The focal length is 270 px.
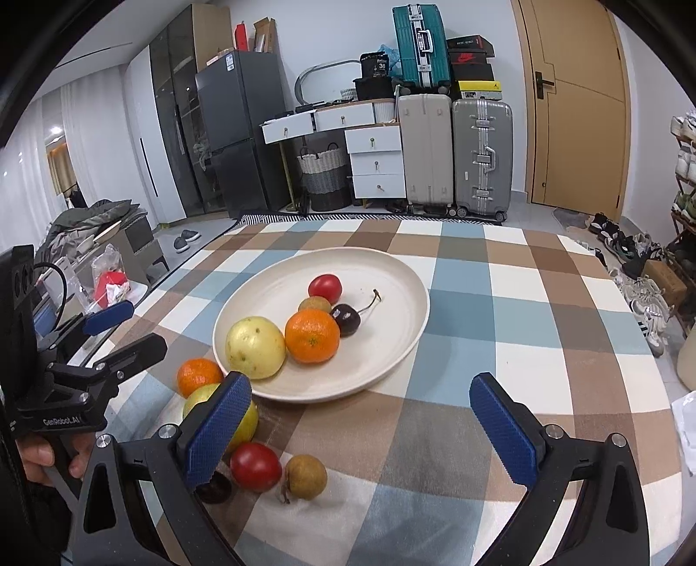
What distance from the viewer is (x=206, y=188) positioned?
216.6 centimetres

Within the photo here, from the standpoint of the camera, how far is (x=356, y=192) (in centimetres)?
164.8

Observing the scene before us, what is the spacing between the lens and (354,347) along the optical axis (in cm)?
21.7

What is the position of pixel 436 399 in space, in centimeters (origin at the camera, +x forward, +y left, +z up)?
(17.2, -5.3, -6.8)

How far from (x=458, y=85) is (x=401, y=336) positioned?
1639mm

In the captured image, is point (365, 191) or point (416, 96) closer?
point (416, 96)

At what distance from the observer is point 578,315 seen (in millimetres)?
205

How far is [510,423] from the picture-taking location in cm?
6.9

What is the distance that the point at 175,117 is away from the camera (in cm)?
166.3

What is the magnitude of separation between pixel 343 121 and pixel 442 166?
2.158 feet

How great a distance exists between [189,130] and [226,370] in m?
2.775

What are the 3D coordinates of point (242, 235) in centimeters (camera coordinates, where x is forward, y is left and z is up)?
(46.7, 22.7, 12.7)

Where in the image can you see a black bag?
(377,65)

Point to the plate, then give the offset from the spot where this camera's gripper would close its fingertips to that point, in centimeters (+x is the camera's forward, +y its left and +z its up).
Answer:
(404, 278), offset (12.9, -4.1, 5.8)

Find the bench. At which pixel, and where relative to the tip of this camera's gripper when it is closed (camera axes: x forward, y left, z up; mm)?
(500,340), offset (74, -117, 4)

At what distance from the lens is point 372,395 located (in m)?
0.183

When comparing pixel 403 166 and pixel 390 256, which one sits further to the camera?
pixel 403 166

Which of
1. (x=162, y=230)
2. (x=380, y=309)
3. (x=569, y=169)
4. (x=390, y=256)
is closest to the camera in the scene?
(x=380, y=309)

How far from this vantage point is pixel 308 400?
0.155 m

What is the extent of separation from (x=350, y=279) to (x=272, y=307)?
0.090 meters
